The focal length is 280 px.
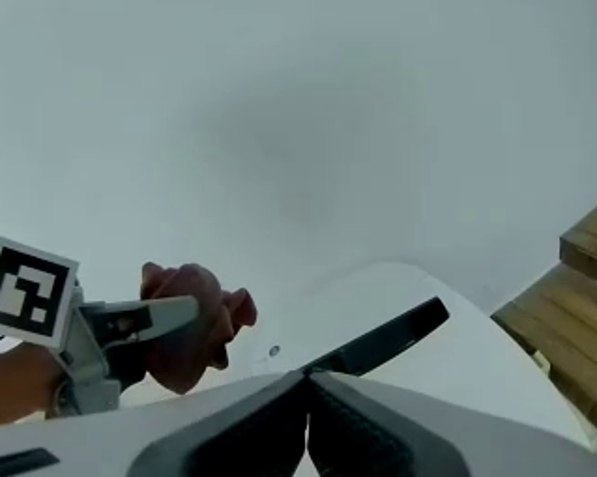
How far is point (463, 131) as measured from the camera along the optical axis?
1.787 ft

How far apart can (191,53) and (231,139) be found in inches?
6.52

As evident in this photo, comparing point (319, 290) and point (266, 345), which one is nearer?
point (266, 345)

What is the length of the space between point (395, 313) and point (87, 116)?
63.2 cm

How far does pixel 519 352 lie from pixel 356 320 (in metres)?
0.252

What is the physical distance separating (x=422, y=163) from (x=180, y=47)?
1.691 ft

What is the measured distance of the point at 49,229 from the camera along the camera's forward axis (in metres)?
0.473

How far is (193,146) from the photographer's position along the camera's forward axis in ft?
1.552

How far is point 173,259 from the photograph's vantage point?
54.1 centimetres

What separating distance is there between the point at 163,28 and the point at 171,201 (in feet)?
1.006

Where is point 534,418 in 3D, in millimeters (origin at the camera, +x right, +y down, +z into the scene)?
(284, 222, 247)

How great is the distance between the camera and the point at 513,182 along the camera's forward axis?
24.27 inches

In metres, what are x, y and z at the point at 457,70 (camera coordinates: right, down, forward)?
(0.334, -0.356, 0.491)

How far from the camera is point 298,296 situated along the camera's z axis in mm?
617

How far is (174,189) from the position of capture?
49.5cm

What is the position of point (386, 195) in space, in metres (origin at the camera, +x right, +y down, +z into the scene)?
(0.184, -0.090, 0.569)

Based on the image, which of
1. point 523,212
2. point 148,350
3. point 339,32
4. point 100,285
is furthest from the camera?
point 523,212

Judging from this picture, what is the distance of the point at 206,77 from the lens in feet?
1.422

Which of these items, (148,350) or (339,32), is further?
(339,32)

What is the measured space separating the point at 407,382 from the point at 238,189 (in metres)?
0.424

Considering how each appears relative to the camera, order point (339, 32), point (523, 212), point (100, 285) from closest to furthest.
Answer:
point (339, 32)
point (100, 285)
point (523, 212)

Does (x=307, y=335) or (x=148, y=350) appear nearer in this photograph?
(x=148, y=350)

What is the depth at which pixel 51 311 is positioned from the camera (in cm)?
15.9
